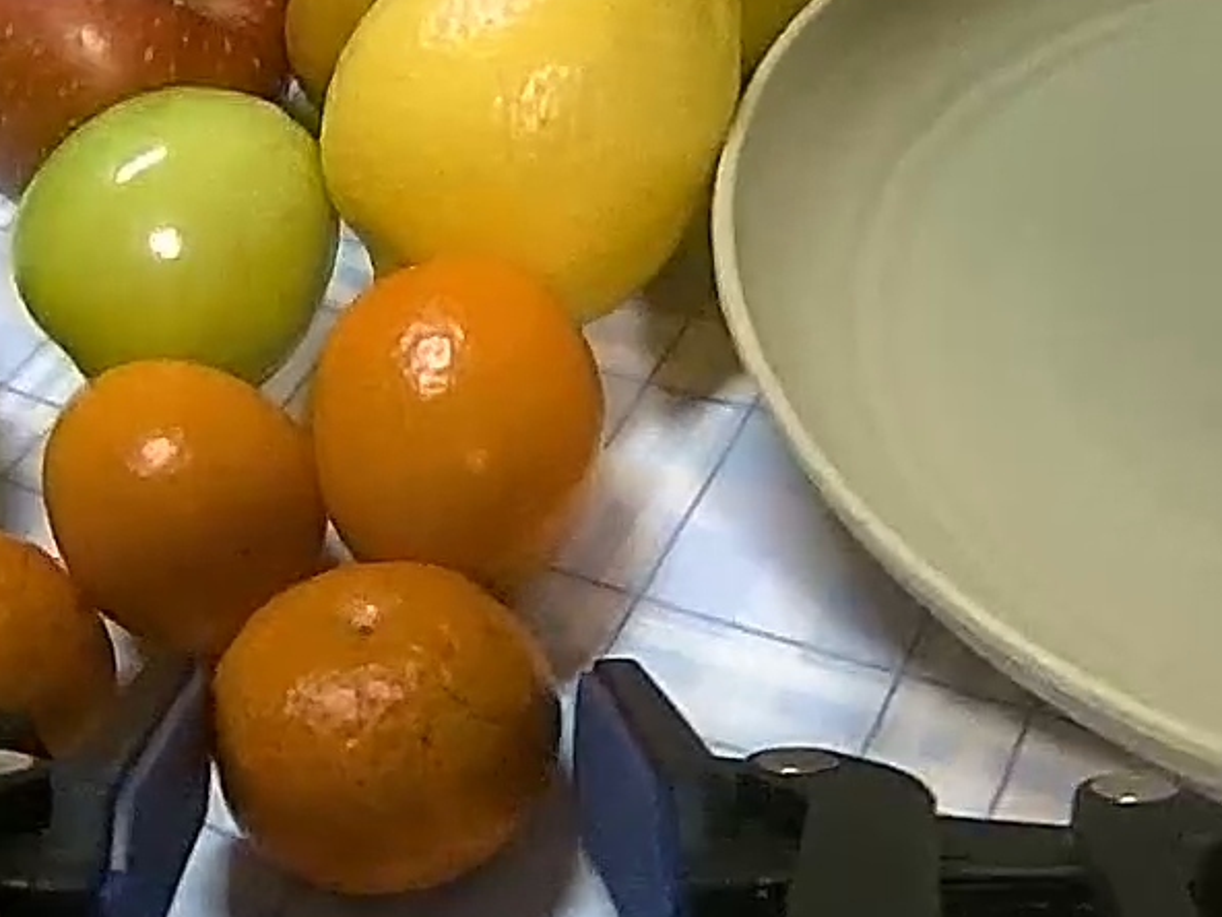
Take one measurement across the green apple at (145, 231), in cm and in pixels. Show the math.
Real span ≈ 4.7 cm
Opposite edges: (15, 228), (335, 237)
Apparent span = √((335 - 15)² + (237 - 228)²) = 320 px
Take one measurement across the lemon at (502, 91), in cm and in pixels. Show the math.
Real span ≈ 5.5 cm
Opposite edges: (343, 52), (722, 146)
Apparent span = √((722 - 343)² + (146 - 52)²) = 390 px
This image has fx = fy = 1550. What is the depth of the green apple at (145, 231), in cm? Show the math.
Depth = focal length × real span / apparent span = 1550 × 4.7 / 320 = 22.8 cm
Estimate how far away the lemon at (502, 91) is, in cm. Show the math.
Depth = focal length × real span / apparent span = 1550 × 5.5 / 390 = 21.9 cm
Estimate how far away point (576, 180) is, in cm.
20.0
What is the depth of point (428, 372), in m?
0.181
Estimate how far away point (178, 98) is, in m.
0.225
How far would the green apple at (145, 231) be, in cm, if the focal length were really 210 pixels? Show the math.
Depth = focal length × real span / apparent span = 210 × 4.7 / 320 = 3.1 cm
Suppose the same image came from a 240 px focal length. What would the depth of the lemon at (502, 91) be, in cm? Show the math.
Depth = focal length × real span / apparent span = 240 × 5.5 / 390 = 3.4 cm
